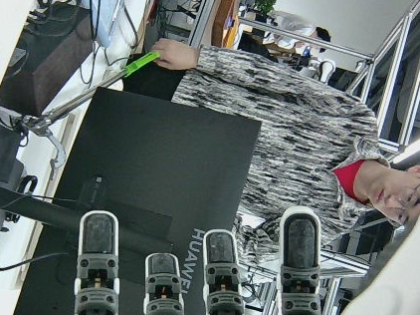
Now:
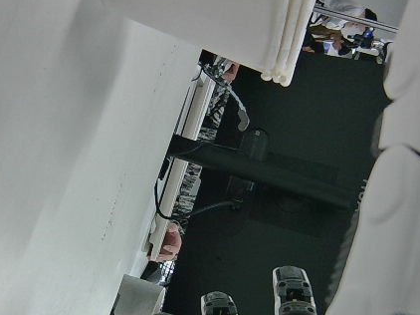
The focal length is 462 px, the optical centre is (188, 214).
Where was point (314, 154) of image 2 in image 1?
[150, 201]
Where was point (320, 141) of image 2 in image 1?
[156, 189]
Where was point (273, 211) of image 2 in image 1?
hidden
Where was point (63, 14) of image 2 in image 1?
out of view
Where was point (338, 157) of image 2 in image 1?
[171, 204]
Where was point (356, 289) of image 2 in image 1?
on the gripper
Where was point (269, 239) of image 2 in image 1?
hidden
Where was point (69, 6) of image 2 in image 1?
out of view
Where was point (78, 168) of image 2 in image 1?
out of view
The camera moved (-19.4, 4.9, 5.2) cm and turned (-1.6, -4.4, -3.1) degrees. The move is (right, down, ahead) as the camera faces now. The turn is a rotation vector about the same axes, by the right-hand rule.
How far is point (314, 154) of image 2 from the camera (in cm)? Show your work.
In image 1: (150, 201)
Lens distortion: small
With the camera's turn undone = (150, 201) rotated by (1.6, 4.4, 3.1) degrees = (187, 187)
Shift in x = 187 - 314 = -127 px
Pixels from centre = 187 - 188 = -1 px
Depth = (focal length * move right - pixels from centre * move ahead) / shift = (462 * (-19.4) - (-1) * 5.2) / (-127) = (-8962.8 - (-5.2)) / (-127) = -8957.6 / (-127) = 70.5 cm
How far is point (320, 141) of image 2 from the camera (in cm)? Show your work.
In image 1: (156, 189)
Lens distortion: small
With the camera's turn undone = (156, 189) rotated by (1.6, 4.4, 3.1) degrees = (193, 175)
Shift in x = 193 - 320 = -127 px
Pixels from centre = 193 - 188 = 5 px
Depth = (focal length * move right - pixels from centre * move ahead) / shift = (462 * (-19.4) - 5 * 5.2) / (-127) = (-8962.8 - 26) / (-127) = -8988.8 / (-127) = 70.8 cm
